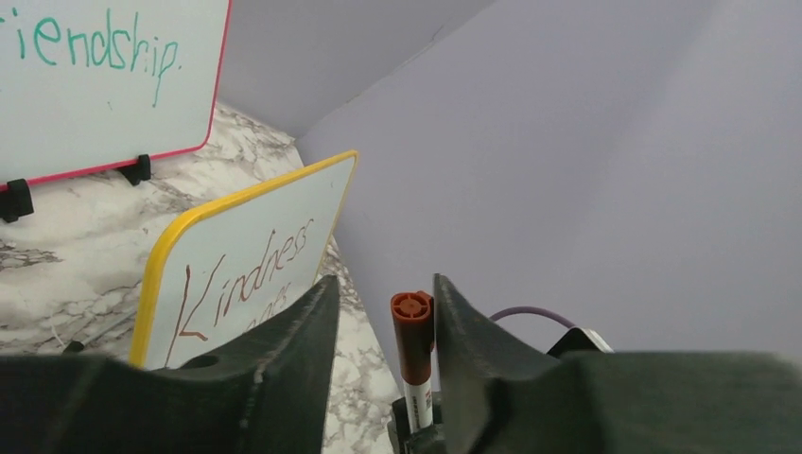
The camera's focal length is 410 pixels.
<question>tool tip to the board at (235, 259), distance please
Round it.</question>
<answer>16 centimetres.</answer>
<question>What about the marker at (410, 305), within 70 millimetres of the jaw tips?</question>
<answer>Yes.</answer>
